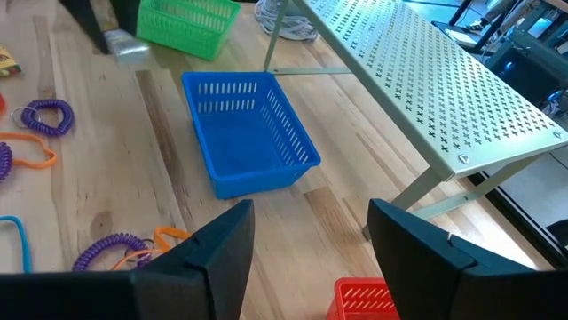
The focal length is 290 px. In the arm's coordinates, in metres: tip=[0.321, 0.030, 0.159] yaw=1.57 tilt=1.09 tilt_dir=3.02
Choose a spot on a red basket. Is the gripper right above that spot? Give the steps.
Red basket: pixel (361, 302)
Spot straight below the gripper: (256, 318)
Offset right in the image ~ 0.089 m
Offset up in the image ~ 0.013 m
Image right, in the arm's axes = (cos(yaw), sin(yaw)) = (cos(1.57), sin(1.57)) = (0.001, 1.000)
Image up, in the arm's axes = (-sin(yaw), cos(yaw)) = (-1.000, 0.001)
Move = offset right * image right + offset up * image up = 0.089 * (0.001, 1.000) + 0.013 * (-1.000, 0.001) = (-0.013, 0.089) m
Target = tip + move = (0.321, 0.030) + (-0.013, 0.089) = (0.308, 0.119) m
Distance to move = sqrt((-0.013)**2 + 0.089**2) = 0.090 m
Lined up (within 0.02 m)? 0.090 >= 0.02, so no
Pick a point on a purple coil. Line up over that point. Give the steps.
Purple coil: pixel (50, 103)
Spot straight below the gripper: (256, 318)
Offset right in the image ~ -0.243 m
Offset up in the image ~ 0.192 m
Image right, in the arm's axes = (cos(yaw), sin(yaw)) = (cos(1.57), sin(1.57)) = (0.001, 1.000)
Image up, in the arm's axes = (-sin(yaw), cos(yaw)) = (-1.000, 0.001)
Move = offset right * image right + offset up * image up = -0.243 * (0.001, 1.000) + 0.192 * (-1.000, 0.001) = (-0.192, -0.243) m
Target = tip + move = (0.321, 0.030) + (-0.192, -0.243) = (0.129, -0.213) m
Distance to move = sqrt((-0.192)**2 + (-0.243)**2) = 0.310 m
Lined up before moving (within 0.02 m)? 0.310 >= 0.02, so no
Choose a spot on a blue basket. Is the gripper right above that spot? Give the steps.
Blue basket: pixel (259, 151)
Spot straight below the gripper: (256, 318)
Offset right in the image ~ -0.010 m
Offset up in the image ~ 0.183 m
Image right, in the arm's axes = (cos(yaw), sin(yaw)) = (cos(1.57), sin(1.57)) = (0.001, 1.000)
Image up, in the arm's axes = (-sin(yaw), cos(yaw)) = (-1.000, 0.001)
Move = offset right * image right + offset up * image up = -0.010 * (0.001, 1.000) + 0.183 * (-1.000, 0.001) = (-0.183, -0.010) m
Target = tip + move = (0.321, 0.030) + (-0.183, -0.010) = (0.138, 0.020) m
Distance to move = sqrt((-0.183)**2 + (-0.010)**2) = 0.183 m
Lined up (within 0.02 m)? 0.183 >= 0.02, so no
